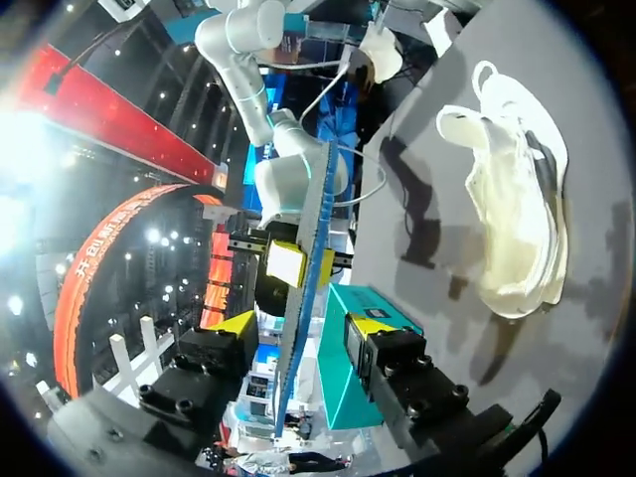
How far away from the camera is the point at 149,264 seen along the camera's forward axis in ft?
11.922

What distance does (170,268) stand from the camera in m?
4.380

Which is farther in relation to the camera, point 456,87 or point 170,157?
point 170,157

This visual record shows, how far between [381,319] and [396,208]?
325 millimetres

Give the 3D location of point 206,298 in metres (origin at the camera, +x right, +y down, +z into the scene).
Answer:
(-3.253, 1.872, 5.747)

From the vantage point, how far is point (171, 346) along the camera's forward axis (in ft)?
13.729

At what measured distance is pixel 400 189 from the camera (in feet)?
1.815

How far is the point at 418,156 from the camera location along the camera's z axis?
0.452m

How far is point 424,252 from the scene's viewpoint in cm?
40.6

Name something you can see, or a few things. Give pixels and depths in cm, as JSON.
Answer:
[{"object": "insole", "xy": [303, 279], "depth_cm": 11.8}]

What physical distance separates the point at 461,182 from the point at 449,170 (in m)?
0.047

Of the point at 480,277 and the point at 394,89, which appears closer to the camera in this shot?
the point at 480,277

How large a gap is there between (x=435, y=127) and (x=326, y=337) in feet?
2.401

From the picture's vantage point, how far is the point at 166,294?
4254 mm

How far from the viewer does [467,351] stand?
22.0 centimetres

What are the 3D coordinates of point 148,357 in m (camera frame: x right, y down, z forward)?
(-3.638, 2.664, 3.053)

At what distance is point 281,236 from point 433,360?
0.351 meters
